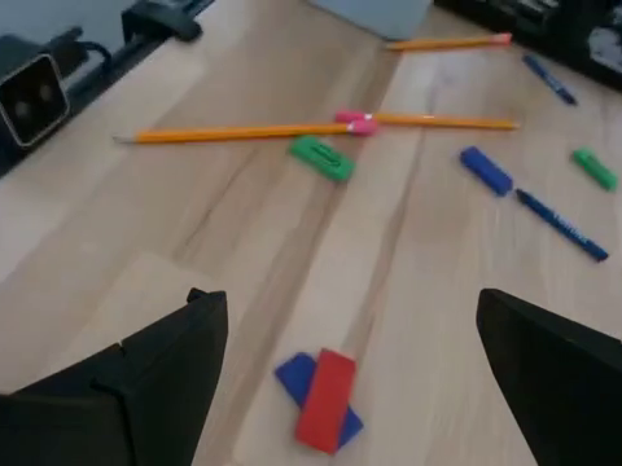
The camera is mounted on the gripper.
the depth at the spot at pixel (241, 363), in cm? The camera is 21.7 centimeters from the spot at pixel (241, 363).
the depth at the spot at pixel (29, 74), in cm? The camera is 22.5 centimeters from the spot at pixel (29, 74).
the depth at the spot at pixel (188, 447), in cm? The camera is 8.2 centimeters from the spot at pixel (188, 447).
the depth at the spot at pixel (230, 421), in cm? The camera is 20.0 centimeters from the spot at pixel (230, 421).
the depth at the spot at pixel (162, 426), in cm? The camera is 7.1 centimeters from the spot at pixel (162, 426).
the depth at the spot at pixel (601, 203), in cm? The camera is 37.6 centimeters from the spot at pixel (601, 203).
